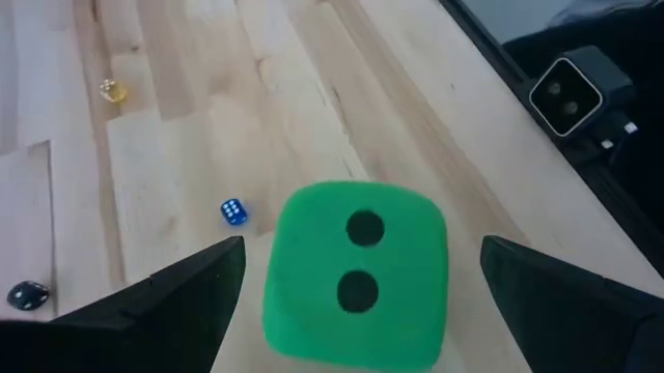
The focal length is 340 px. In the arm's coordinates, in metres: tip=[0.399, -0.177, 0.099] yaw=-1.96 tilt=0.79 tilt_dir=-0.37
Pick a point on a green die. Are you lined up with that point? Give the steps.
Green die: pixel (356, 299)
Spot straight below the gripper: (361, 270)
Error right in the picture ≈ -0.002 m
Error up in the picture ≈ -0.013 m
Picture right, in the arm's axes = (cos(yaw), sin(yaw)) = (cos(-1.96), sin(-1.96)) = (-0.379, -0.925)
Picture up, in the arm's axes = (-sin(yaw), cos(yaw)) = (0.925, -0.379)
Move = error right · picture right + error up · picture up = -0.002 · (-0.379, -0.925) + (-0.013) · (0.925, -0.379) = (-0.011, 0.007) m
Target = tip + move = (0.399, -0.177) + (-0.011, 0.007) = (0.388, -0.170) m
Distance to move = √((-0.011)² + 0.007²) = 0.013 m
Lined up (within 0.02 m)? 0.013 < 0.02, so yes
